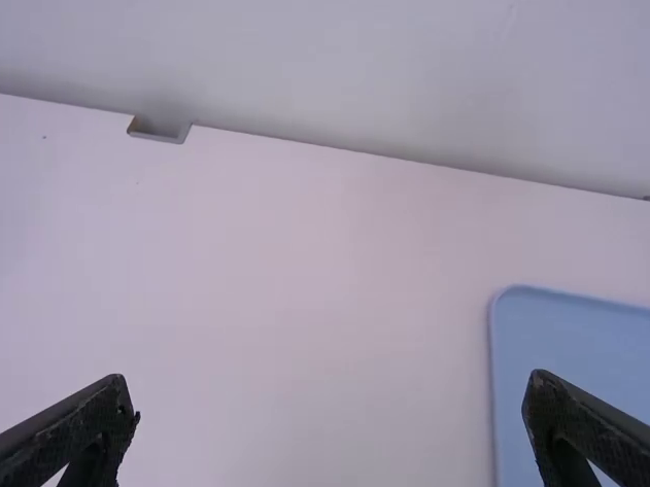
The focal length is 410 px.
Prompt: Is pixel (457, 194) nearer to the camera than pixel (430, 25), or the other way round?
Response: Pixel (430, 25).

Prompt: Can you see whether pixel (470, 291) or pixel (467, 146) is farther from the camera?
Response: Pixel (467, 146).

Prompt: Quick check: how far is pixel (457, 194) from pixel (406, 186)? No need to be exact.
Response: ~56 millimetres.

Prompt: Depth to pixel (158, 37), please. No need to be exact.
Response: ~394 millimetres.

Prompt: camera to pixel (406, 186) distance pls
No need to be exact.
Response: ~431 millimetres.

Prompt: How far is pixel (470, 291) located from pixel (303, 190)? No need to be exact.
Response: ~190 millimetres.

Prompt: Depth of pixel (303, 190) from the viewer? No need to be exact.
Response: ~417 millimetres.

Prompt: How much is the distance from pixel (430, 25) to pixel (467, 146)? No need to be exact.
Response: ~147 millimetres.

